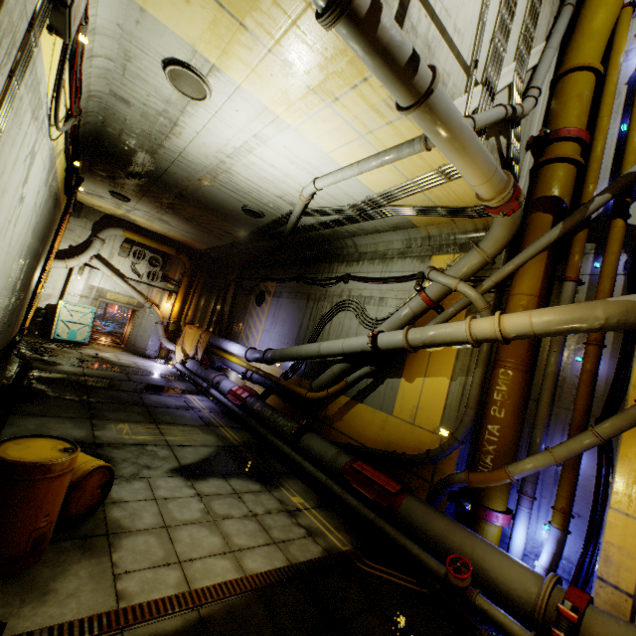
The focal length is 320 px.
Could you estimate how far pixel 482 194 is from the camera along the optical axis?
18.8 ft

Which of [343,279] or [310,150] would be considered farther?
[343,279]

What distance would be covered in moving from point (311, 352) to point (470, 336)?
480 centimetres

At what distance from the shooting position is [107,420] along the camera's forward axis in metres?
7.96

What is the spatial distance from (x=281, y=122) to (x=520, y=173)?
5436 mm

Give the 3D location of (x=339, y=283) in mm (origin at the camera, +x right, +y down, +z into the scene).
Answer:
(773, -1241, 11508)

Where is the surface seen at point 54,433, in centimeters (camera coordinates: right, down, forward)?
(-544, 239, 656)

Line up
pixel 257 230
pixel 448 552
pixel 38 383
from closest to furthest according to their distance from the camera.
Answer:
pixel 448 552, pixel 38 383, pixel 257 230

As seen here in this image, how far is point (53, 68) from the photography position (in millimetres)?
3965

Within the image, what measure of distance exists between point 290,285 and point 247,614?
1143 centimetres

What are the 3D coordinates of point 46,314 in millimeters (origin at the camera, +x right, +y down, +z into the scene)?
(-13795, -177, 16141)

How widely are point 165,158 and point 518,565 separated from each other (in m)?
11.9

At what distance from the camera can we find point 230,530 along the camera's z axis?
505 centimetres

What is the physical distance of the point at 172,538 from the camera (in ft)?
14.8

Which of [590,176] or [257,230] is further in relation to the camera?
[257,230]

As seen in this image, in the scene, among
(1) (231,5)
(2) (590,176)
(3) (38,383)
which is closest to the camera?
(1) (231,5)

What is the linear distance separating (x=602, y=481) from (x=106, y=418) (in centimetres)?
1057

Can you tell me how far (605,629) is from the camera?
395 cm

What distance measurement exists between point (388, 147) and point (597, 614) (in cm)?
769

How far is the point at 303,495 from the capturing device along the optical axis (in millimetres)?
6902

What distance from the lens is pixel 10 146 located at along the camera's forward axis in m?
3.43

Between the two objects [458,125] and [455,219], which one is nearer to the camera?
[458,125]

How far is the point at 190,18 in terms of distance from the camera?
453cm
